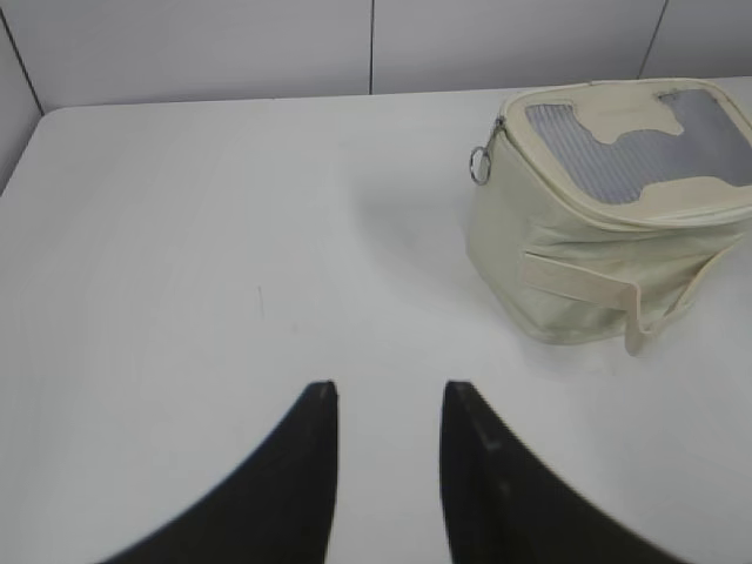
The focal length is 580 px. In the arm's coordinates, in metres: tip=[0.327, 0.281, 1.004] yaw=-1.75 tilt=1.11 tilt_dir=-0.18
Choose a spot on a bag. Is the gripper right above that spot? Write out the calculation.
Bag: at (588, 252)
Going straight down, the gripper lands: below the image
Offset right in the image ≈ 0.133 m
Offset up in the image ≈ 0.203 m
Image right, in the arm's axes = (cos(yaw), sin(yaw)) = (cos(-1.75), sin(-1.75)) = (-0.178, -0.984)
Image up, in the arm's axes = (-sin(yaw), cos(yaw)) = (0.984, -0.178)
Move = offset right * image right + offset up * image up = 0.133 * (-0.178, -0.984) + 0.203 * (0.984, -0.178) = (0.176, -0.167) m
New position = tip + move = (0.327, 0.281) + (0.176, -0.167) = (0.503, 0.114) m
Distance to move = sqrt(0.176^2 + (-0.167)^2) = 0.243 m
Lined up (within 0.02 m)? 0.243 >= 0.02, so no
